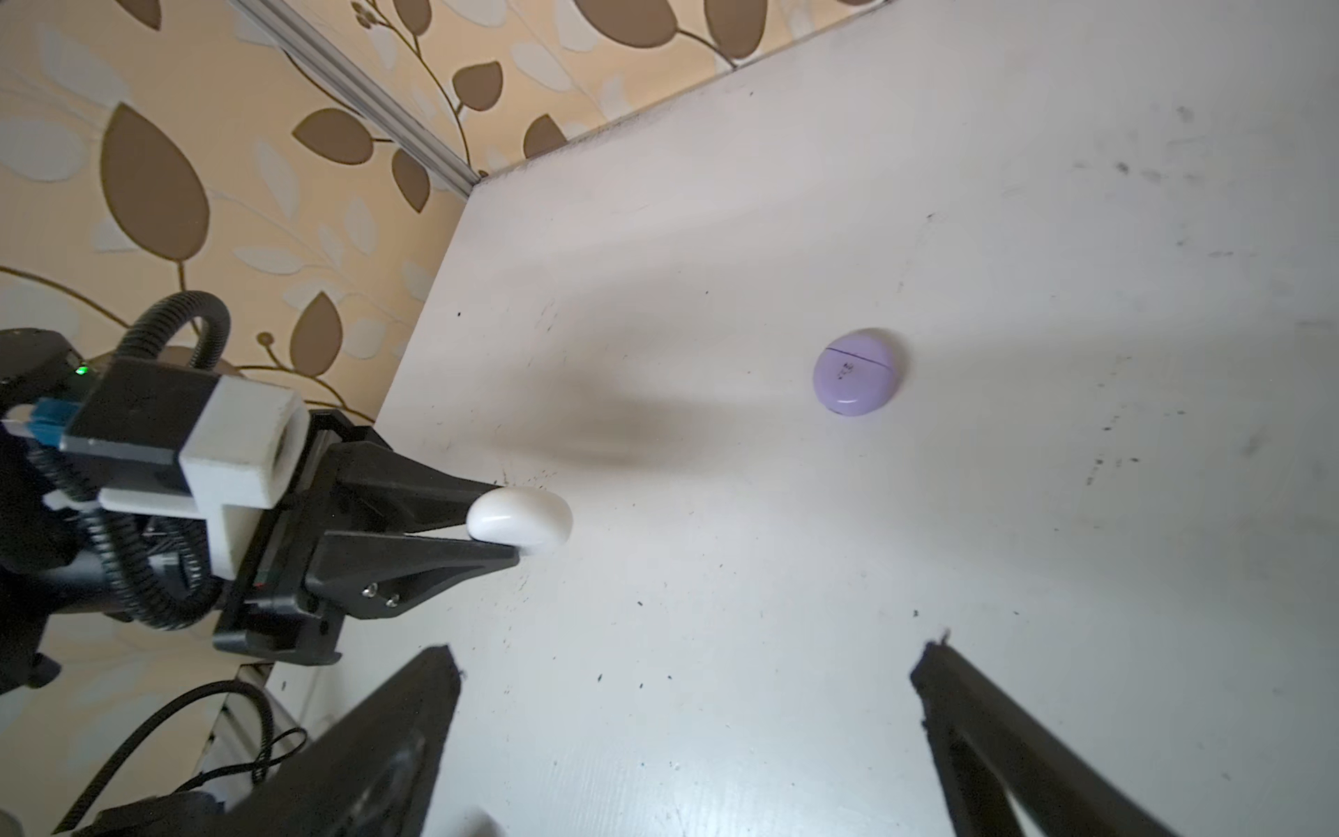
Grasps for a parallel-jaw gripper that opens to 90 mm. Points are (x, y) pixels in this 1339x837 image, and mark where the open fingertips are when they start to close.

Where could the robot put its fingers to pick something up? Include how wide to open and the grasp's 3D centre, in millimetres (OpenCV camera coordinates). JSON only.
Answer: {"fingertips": [[806, 410], [911, 350]], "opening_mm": 71, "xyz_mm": [107, -14, 297]}

